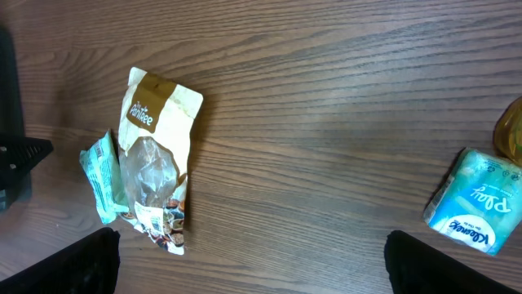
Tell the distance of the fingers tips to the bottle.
My estimate: 9.4 inches.

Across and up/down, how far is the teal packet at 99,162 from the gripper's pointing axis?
It's 9.3 inches left and 4.4 inches down in the gripper's frame.

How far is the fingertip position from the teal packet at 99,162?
roughly 14.8 inches

